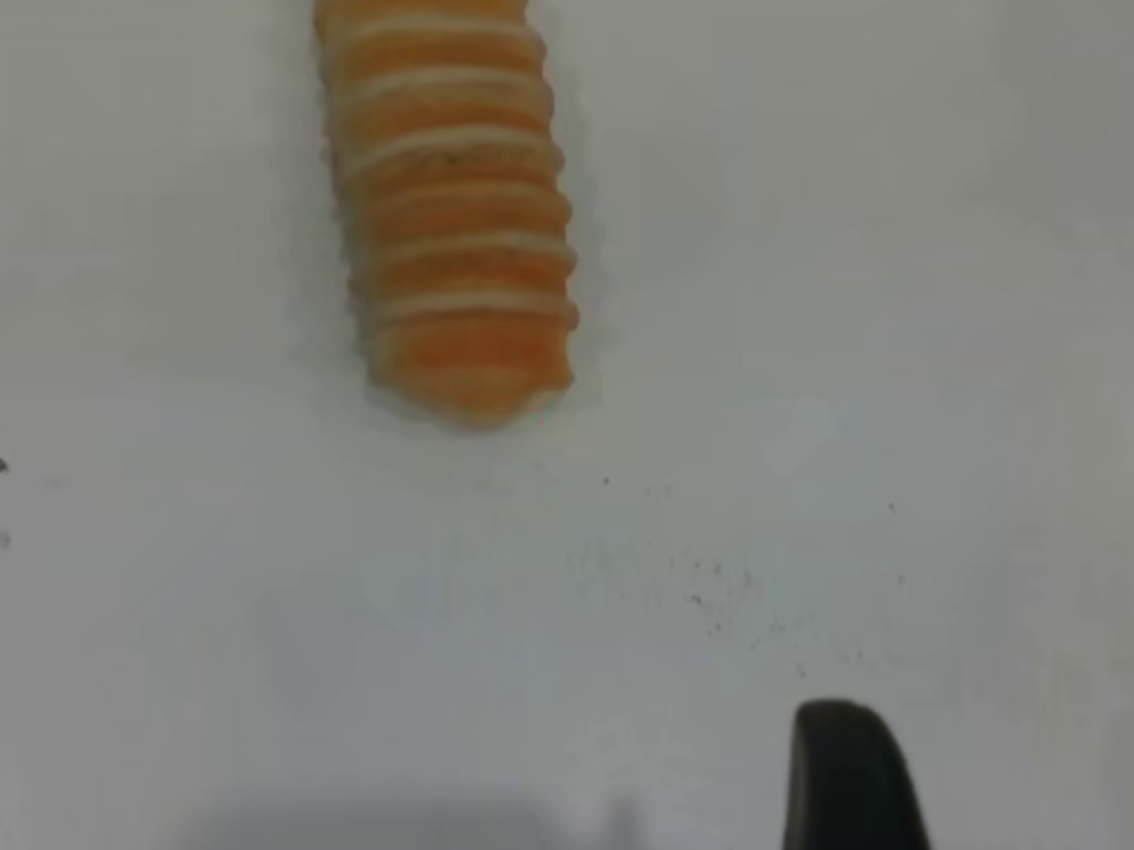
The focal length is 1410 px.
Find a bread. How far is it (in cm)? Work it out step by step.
Position in the image: (444, 172)
Opposite edges: (333, 189), (559, 154)
Span in the image = sqrt((559 - 333)^2 + (189 - 154)^2) = 229 px
Real span ≈ 5.8 cm
Depth = focal length * real span / span in the image = 1410 * 5.8 / 229 = 35.7 cm
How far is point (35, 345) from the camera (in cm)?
37.0
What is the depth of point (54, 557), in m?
0.354
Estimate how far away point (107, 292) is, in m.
0.377
